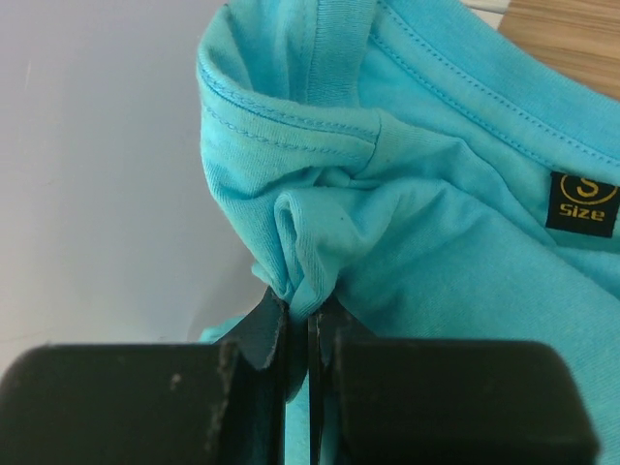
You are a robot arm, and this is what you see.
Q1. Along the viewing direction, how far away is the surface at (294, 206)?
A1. Measured from the camera, the surface at (294, 206) is 105 millimetres away.

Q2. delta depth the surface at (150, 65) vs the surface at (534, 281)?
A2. The offset in depth of the surface at (150, 65) relative to the surface at (534, 281) is 27 millimetres.

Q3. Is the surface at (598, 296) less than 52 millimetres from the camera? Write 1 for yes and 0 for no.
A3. 0

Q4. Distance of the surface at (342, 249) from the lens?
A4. The surface at (342, 249) appears at a camera distance of 109 millimetres.

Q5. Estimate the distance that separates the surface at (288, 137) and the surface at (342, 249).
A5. From the surface at (288, 137) to the surface at (342, 249) it is 35 millimetres.

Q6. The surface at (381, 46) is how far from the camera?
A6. The image puts the surface at (381, 46) at a depth of 121 millimetres.

